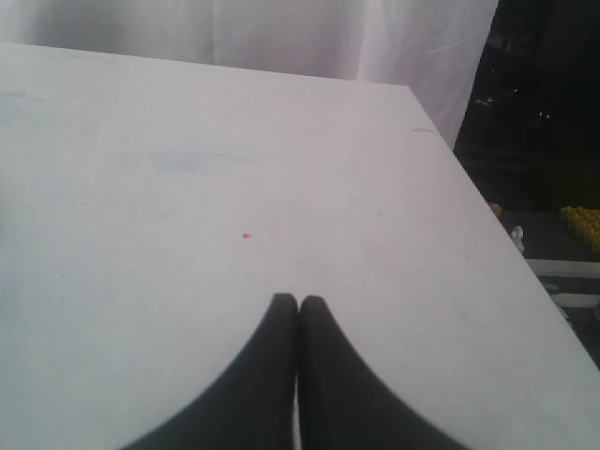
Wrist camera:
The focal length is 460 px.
depth order point (x=571, y=223) vs point (x=394, y=342) - farther: point (x=571, y=223)
depth reading for point (x=33, y=346): 286 mm
point (x=33, y=49) camera distance: 656 mm
distance camera to point (x=293, y=37): 695 mm
